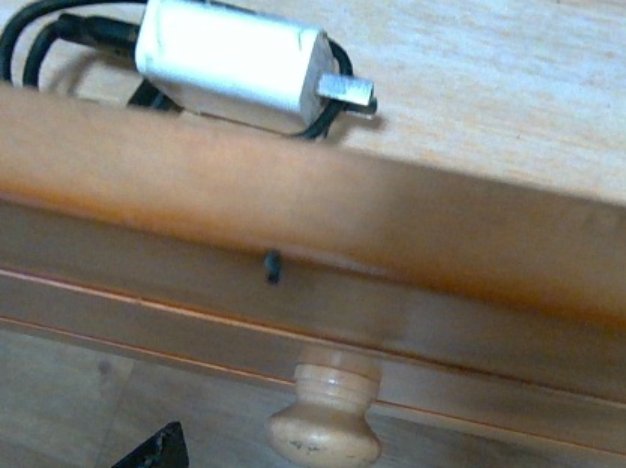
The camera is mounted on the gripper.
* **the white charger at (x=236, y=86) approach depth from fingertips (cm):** 7.6
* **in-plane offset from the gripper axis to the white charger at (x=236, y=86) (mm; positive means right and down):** -41, -43
